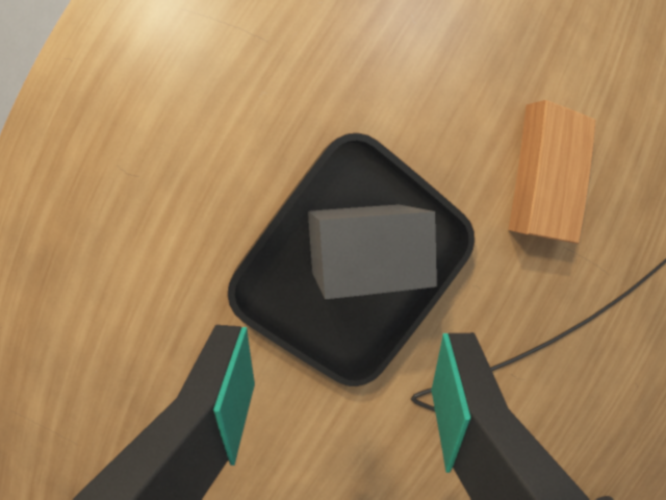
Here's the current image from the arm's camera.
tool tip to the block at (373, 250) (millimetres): 100
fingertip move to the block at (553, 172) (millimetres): right 144, up 11, forward 175
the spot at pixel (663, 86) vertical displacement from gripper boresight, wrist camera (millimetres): up 87
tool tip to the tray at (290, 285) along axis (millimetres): 140
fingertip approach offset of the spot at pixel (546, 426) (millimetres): 139
